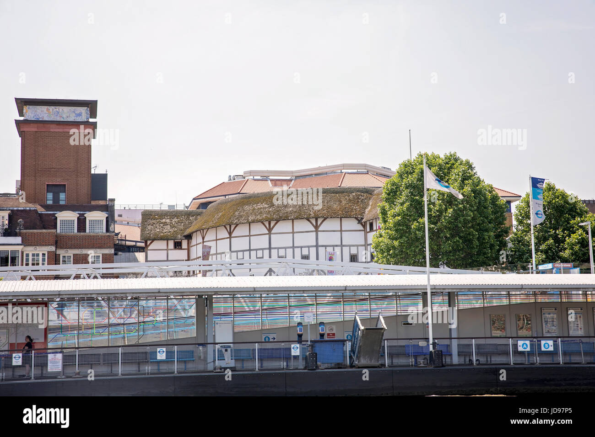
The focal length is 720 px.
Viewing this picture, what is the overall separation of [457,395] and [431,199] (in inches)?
902

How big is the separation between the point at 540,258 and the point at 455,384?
27629mm

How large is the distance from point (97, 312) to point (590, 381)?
1867cm

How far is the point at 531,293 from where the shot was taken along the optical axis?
30812 millimetres

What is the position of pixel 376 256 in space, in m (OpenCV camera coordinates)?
(5.34, 2.55, 48.81)

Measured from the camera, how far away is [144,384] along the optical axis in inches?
958

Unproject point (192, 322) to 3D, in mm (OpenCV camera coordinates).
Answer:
(-4265, 4209, 29188)

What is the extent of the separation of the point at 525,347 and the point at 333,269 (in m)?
10.6

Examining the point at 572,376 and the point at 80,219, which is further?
the point at 80,219

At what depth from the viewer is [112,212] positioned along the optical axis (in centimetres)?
6250

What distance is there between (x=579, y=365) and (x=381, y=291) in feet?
26.2

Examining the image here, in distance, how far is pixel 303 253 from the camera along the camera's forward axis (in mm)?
53312

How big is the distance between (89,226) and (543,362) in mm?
43641

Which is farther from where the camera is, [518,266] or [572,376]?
[518,266]

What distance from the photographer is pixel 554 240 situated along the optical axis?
51219 millimetres

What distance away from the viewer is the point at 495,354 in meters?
26.0

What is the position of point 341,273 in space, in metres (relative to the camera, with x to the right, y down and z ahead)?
(2.10, 2.61, 34.41)

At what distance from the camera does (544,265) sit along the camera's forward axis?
39000mm

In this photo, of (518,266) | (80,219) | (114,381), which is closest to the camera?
(114,381)

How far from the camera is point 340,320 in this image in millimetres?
30266

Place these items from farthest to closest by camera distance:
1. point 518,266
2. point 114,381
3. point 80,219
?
point 80,219
point 518,266
point 114,381

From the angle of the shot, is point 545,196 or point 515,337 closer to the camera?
point 515,337

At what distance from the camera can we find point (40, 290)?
82.6ft
